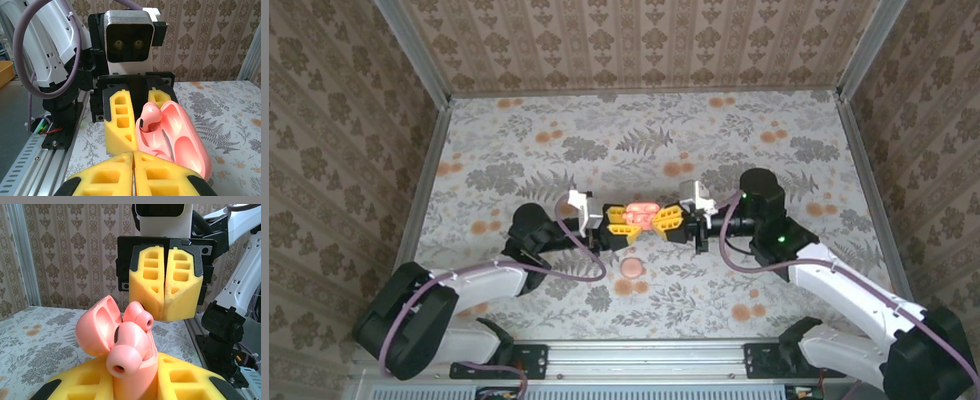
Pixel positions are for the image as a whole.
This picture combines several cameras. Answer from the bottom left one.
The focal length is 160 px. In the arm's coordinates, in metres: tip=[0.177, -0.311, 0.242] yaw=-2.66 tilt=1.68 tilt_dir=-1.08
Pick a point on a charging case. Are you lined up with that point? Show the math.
Charging case: at (96, 328)
Going straight down, the gripper lands at: (134, 360)
Error right in the image: about -0.015 m
Error up in the image: about -0.024 m, ignoring height (the point only appears above the landing spot because of the viewpoint)
Image right, in the arm's axes = (cos(yaw), sin(yaw)) = (cos(-2.66), sin(-2.66)) = (-0.886, -0.463)
Image up, in the arm's axes = (-sin(yaw), cos(yaw)) = (0.463, -0.886)
Move = error right * image right + error up * image up = -0.015 * (-0.886, -0.463) + (-0.024) * (0.463, -0.886) = (0.002, 0.028) m
New position = tip + move = (0.177, -0.311) + (0.002, 0.028) = (0.179, -0.283) m
Distance to move = sqrt(0.002^2 + 0.028^2) = 0.028 m
Lined up (within 0.02 m)? 0.028 >= 0.02, so no
